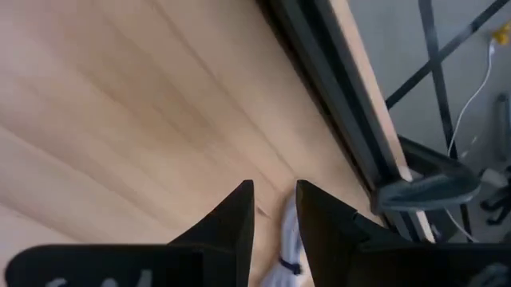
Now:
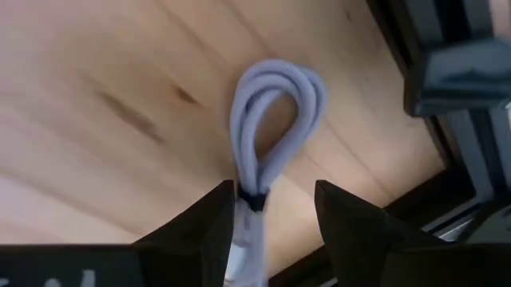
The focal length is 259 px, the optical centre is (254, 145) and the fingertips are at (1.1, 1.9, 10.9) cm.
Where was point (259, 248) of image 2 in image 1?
out of view
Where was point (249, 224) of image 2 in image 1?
[291, 285]
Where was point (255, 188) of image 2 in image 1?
[296, 260]
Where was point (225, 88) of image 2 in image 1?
[278, 203]
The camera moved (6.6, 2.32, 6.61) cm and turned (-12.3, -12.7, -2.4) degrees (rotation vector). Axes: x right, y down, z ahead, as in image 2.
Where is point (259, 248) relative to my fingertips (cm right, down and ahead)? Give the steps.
Match in image 1: out of view, so can't triangulate
Depth ≈ 12.6 cm
Right of the camera = (x - centre x) · depth / focal length = (259 - 254) · 12.6 / 259 = 0.2 cm
Down from the camera = (y - centre y) · depth / focal length = (248 - 145) · 12.6 / 259 = 5.0 cm
Offset = (right, down, depth) - fingertips = (0.2, 5.0, 12.6) - (1.1, 1.9, 10.9) = (-0.9, 3.1, 1.7) cm
Between the fingers? no
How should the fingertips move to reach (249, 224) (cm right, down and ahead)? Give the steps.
Match in image 1: (291, 285)
Lens distortion: small
Corrected for the turn = (291, 285) rotated by (12.3, 12.7, 2.4) degrees = (342, 227)
Disparity in x = 342 - 249 = 93 px
Pixels from centre = 342 - 254 = 88 px
Depth = (focal length · move right - pixels from centre · move ahead) / disparity = (259 · 6.6 - 88 · 6.61) / 93 = (1709.4 - 581.68) / 93 = 1127.72 / 93 = 12.1 cm
Right of the camera = (x - centre x) · depth / focal length = (249 - 254) · 12.1 / 259 = -0.2 cm
Down from the camera = (y - centre y) · depth / focal length = (224 - 145) · 12.1 / 259 = 3.7 cm
Offset = (right, down, depth) - fingertips = (-0.2, 3.7, 12.1) - (1.1, 1.9, 10.9) = (-1.3, 1.8, 1.2) cm
Between the fingers? no
